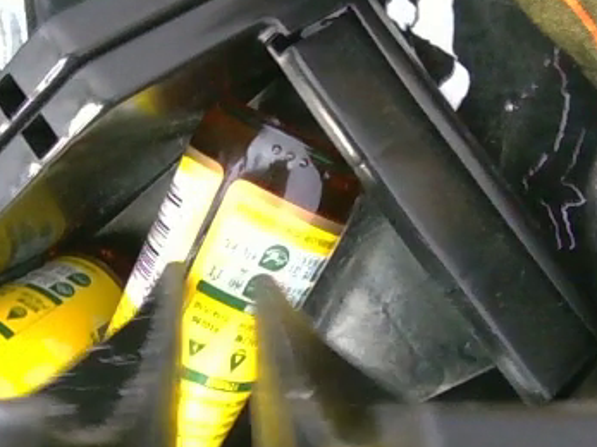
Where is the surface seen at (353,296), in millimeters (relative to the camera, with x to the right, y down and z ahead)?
(15, 21, 197)

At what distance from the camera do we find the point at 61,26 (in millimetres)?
117

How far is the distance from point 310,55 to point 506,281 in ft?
0.195

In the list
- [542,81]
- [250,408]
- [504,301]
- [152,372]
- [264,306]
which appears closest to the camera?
[152,372]

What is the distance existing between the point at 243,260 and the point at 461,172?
49 millimetres

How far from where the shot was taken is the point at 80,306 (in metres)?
0.179

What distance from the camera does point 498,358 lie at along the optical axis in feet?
0.454

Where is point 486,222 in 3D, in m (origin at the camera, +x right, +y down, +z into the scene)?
(0.037, 0.000, 0.139)

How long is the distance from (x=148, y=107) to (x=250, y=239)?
0.036m

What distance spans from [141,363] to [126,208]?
0.426ft

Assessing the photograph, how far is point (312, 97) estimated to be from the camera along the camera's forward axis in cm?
13.7

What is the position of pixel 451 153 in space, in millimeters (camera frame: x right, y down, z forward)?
(31, -14, 140)

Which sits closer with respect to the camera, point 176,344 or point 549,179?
point 176,344

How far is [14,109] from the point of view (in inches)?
4.87

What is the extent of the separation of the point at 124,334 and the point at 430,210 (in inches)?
2.66

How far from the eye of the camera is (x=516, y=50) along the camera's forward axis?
0.165 m

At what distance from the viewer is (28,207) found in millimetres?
142

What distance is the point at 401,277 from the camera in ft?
0.624

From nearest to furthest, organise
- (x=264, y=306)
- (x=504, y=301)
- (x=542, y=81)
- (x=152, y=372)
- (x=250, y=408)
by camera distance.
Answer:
(x=152, y=372) < (x=264, y=306) < (x=504, y=301) < (x=542, y=81) < (x=250, y=408)

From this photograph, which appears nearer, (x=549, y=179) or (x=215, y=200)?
(x=215, y=200)

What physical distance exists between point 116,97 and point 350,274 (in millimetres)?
98

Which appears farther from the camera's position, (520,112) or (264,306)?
(520,112)

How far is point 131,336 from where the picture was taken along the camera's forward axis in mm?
99
